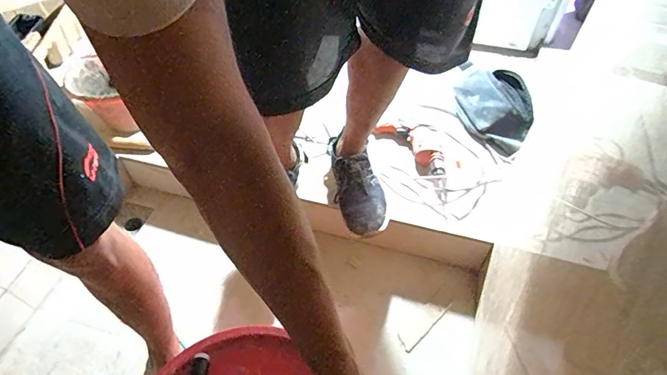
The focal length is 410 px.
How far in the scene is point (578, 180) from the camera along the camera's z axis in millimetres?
982

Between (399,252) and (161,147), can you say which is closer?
(161,147)

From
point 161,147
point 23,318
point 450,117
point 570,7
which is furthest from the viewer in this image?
point 570,7

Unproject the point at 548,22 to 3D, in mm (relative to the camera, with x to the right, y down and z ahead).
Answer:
(667, -512, 1271)

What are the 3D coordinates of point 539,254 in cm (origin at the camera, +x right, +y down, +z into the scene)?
(45.8, 14.9, 91.3)

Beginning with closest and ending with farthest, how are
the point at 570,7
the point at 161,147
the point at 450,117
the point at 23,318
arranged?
the point at 161,147, the point at 23,318, the point at 450,117, the point at 570,7

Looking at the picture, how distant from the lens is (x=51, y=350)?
0.900 meters

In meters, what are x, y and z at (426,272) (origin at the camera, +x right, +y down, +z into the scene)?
(0.228, 0.208, 1.005)

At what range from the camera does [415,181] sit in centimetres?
100.4

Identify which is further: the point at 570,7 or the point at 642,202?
the point at 570,7

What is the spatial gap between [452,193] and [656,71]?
83.6 cm

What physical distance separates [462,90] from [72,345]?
1.155m

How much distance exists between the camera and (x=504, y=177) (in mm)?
1031

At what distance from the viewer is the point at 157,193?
1114 millimetres

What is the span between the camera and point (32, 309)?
943 millimetres

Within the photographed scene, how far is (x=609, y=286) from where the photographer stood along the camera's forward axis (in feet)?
2.867

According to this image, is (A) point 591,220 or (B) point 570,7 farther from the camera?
(B) point 570,7

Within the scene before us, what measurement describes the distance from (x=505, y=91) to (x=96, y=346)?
1177 millimetres

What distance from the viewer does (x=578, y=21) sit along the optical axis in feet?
4.703

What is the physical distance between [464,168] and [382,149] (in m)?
0.215

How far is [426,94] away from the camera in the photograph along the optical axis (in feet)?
3.928

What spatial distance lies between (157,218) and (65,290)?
269 millimetres

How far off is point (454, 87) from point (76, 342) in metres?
1.148
